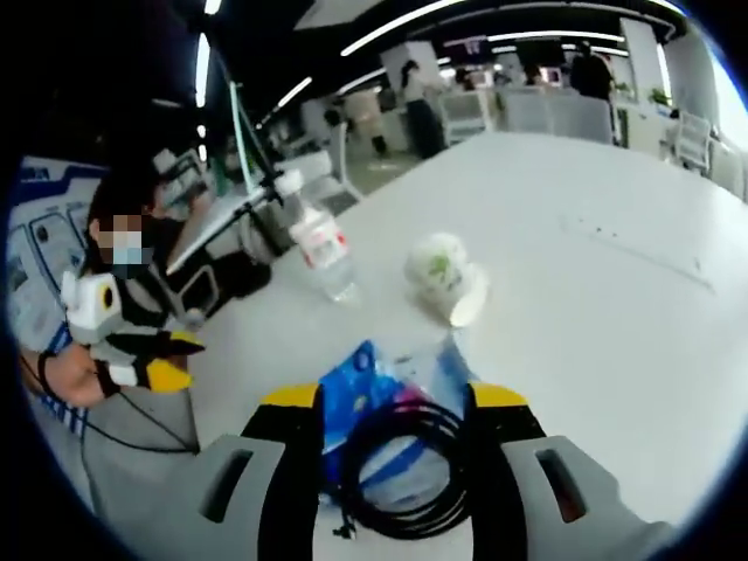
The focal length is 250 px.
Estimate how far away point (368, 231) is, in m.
0.448
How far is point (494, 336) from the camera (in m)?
0.213
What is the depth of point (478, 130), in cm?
199.6
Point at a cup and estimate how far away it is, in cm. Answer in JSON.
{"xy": [450, 283], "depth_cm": 21.2}
